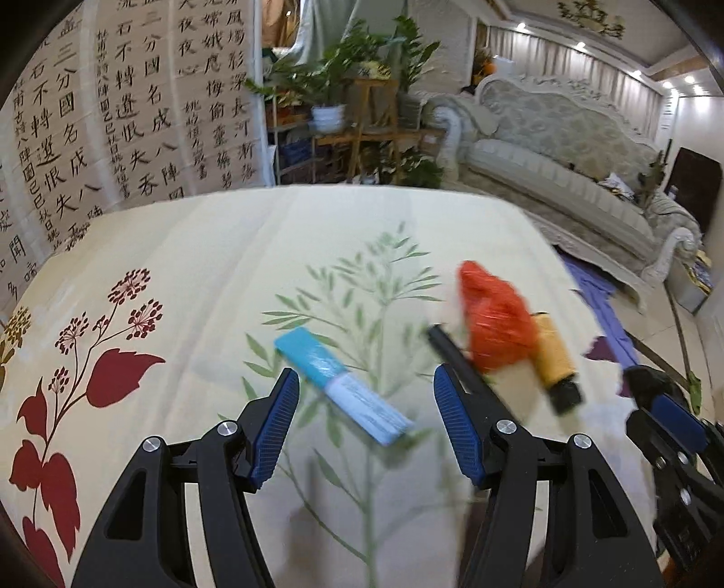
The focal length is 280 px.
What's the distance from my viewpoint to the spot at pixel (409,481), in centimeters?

around 11.6 cm

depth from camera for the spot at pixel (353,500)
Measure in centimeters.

around 10.9 cm

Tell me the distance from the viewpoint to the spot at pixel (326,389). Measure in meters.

around 0.144 m

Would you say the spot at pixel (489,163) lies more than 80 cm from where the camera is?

yes

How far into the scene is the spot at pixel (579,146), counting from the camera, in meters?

around 1.260 m

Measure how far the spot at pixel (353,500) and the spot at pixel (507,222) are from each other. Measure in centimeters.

around 32.4 cm

